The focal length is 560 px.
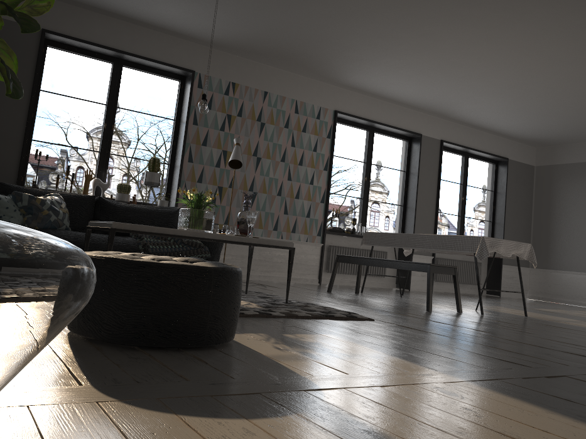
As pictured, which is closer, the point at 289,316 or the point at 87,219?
the point at 289,316

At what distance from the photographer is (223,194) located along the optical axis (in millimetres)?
7376

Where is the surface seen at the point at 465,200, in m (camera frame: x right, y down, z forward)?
(3.17, -0.35, 10.16)

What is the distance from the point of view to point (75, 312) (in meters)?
0.55

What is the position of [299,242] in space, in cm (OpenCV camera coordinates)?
(10, 32, 798)

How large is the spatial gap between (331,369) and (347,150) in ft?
150

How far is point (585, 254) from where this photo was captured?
9935 mm

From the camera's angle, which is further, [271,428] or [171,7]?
[171,7]

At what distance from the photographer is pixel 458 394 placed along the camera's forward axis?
1.94 m

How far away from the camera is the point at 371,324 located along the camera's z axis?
3.79m

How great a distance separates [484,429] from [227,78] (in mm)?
6498

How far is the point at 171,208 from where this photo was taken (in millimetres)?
5947

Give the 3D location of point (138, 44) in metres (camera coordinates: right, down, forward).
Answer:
(-1.90, -2.16, 6.75)

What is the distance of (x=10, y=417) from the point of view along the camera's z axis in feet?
4.19

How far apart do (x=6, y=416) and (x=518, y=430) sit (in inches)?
51.4

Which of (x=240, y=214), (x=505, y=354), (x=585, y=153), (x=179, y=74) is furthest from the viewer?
(x=585, y=153)

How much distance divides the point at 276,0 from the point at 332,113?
9.35 ft

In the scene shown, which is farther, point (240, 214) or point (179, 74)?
point (179, 74)

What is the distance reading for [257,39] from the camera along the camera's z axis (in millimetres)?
6796

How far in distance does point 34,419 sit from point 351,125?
25.8 ft

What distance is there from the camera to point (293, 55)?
7.21 meters

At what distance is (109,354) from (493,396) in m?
1.38

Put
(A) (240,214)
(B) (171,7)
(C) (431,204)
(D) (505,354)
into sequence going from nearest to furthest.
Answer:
(D) (505,354) < (A) (240,214) < (B) (171,7) < (C) (431,204)
